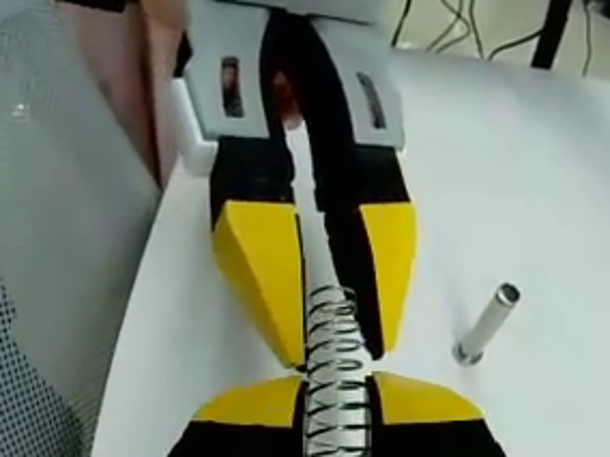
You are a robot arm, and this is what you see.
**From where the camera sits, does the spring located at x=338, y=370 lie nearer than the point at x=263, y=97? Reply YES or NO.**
YES

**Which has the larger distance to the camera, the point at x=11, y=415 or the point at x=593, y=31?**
the point at x=593, y=31

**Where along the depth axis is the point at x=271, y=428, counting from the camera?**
86 mm

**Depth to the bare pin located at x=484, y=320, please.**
207 mm

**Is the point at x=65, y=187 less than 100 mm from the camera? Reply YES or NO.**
NO

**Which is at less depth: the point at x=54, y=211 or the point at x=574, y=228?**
the point at x=54, y=211

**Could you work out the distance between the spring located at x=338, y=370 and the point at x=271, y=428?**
40 mm

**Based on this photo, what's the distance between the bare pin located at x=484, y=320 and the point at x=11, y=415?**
230 mm

